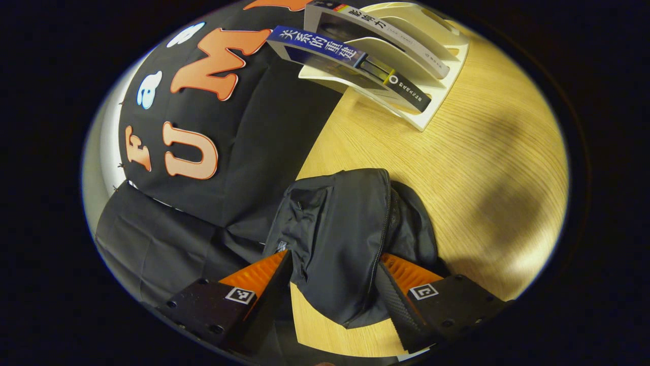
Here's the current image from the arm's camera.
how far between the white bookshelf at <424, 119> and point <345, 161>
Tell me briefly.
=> Measured in 3D, the distance from the white bookshelf at <424, 119> to point <345, 161> is 8.5 inches.
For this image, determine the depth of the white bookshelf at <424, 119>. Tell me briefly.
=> The white bookshelf at <424, 119> appears at a camera distance of 7.1 inches.
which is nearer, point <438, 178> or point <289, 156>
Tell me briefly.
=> From the camera's viewpoint, the closer of point <438, 178> and point <289, 156> is point <438, 178>.
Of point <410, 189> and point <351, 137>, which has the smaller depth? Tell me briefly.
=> Between point <351, 137> and point <410, 189>, the nearer to the camera turns out to be point <410, 189>.
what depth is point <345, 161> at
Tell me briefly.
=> From where the picture was taken, point <345, 161> is about 14.6 inches away.
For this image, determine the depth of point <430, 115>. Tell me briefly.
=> The distance between the lens and point <430, 115> is 6.7 inches.
